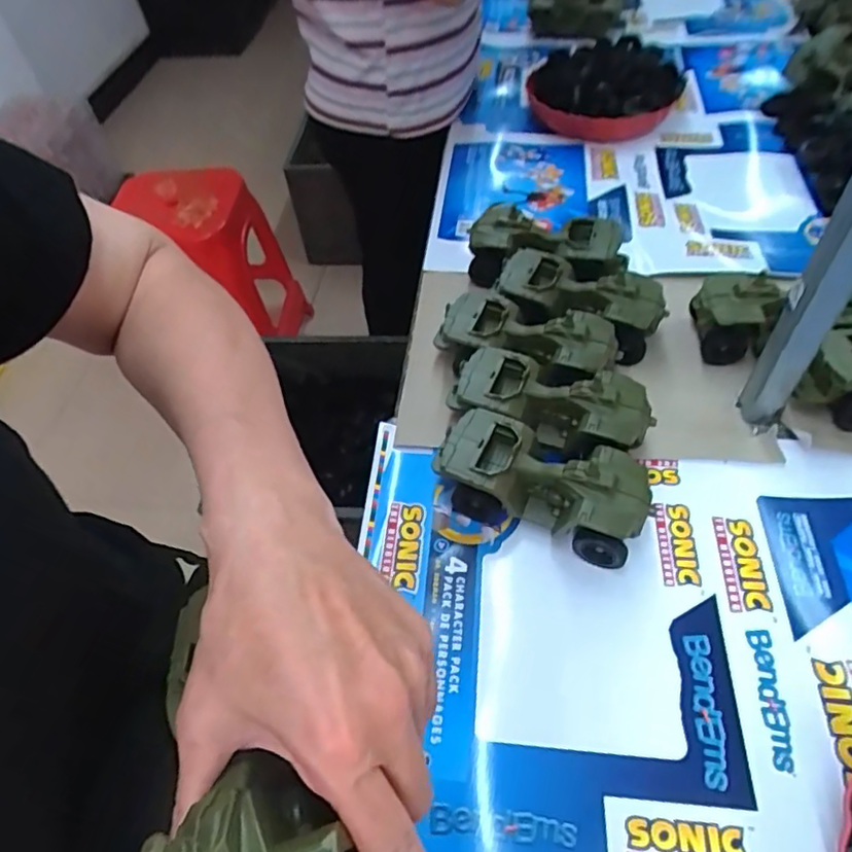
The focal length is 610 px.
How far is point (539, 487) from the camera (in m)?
0.500
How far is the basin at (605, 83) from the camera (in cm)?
99.9
